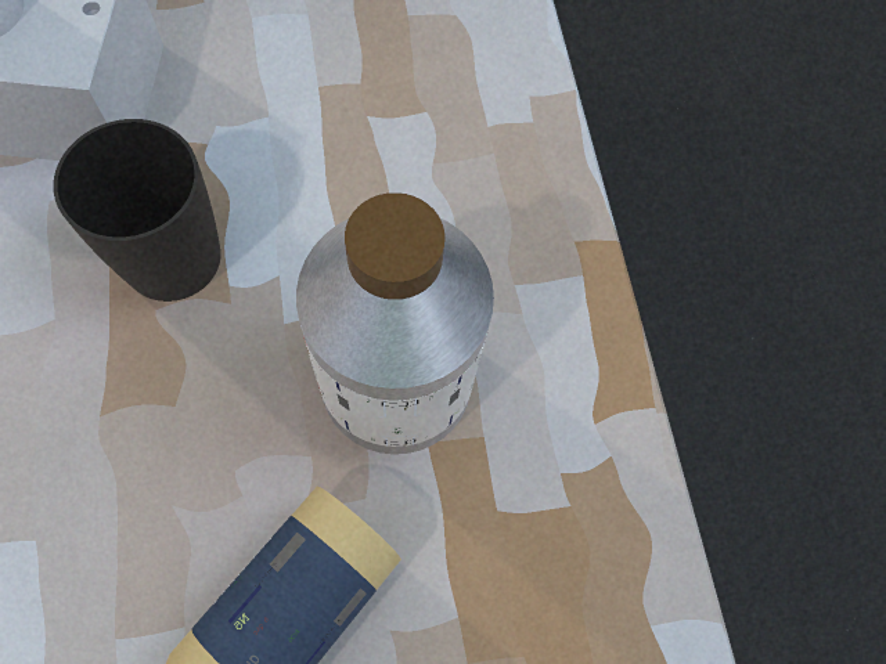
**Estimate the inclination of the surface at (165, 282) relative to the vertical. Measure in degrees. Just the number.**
5

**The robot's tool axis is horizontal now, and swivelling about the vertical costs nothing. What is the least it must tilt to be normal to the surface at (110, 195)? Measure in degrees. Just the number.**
5

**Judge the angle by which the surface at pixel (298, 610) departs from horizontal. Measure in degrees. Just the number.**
17

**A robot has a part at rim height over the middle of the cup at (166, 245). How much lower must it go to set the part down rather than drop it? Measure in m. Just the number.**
0.066

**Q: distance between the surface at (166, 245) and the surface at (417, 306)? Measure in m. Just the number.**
0.129

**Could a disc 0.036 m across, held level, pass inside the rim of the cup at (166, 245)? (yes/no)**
Yes

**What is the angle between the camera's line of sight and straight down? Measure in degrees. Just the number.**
22

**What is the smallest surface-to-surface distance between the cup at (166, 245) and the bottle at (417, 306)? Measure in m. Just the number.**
0.061

